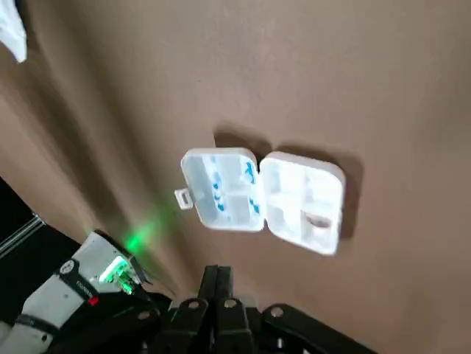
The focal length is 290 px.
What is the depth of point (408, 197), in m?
0.220
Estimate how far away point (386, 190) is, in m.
0.227
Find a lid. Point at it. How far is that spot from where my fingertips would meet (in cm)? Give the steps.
Where the fingertips would meet: pixel (220, 278), depth ≈ 15.6 cm
Lid: pixel (296, 191), depth ≈ 26.0 cm
Forward = object depth − fingertip depth = 26.0 − 15.6 = 10.4 cm
Right of the fingertips ≈ 6.4 cm
Down from the fingertips ≈ -4.3 cm
Distance = √(forward² + right² + down²) = √(10.4² + 6.4² + (-4.3)²) = 12.9 cm
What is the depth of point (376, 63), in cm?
17.3
